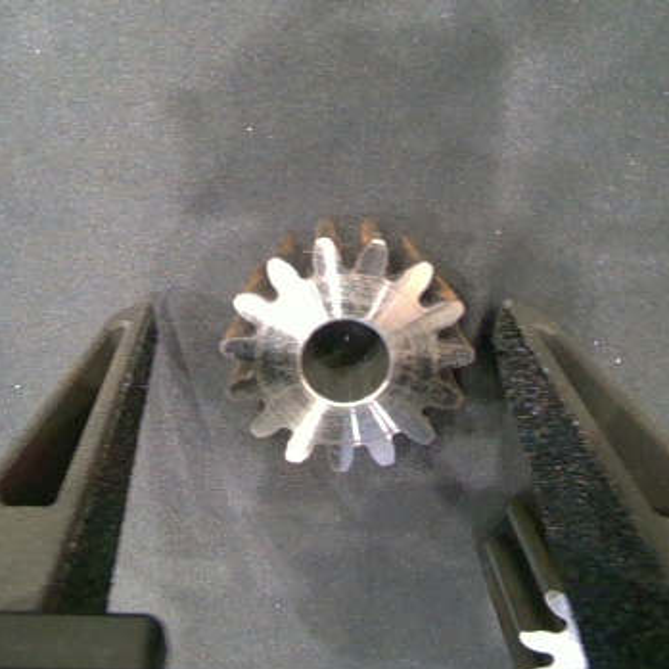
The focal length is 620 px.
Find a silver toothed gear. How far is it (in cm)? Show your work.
Location: (346, 344)
Endpoints: (254, 277), (422, 407)
Size in pixels = sqrt((422 - 254)^2 + (407 - 277)^2) = 212 px
Actual size: about 3.8 cm
Depth = focal length * actual size / size in pixels = 620 * 3.8 / 212 = 11.1 cm
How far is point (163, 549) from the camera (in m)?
0.153
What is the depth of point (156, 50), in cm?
11.7
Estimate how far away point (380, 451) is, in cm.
11.3
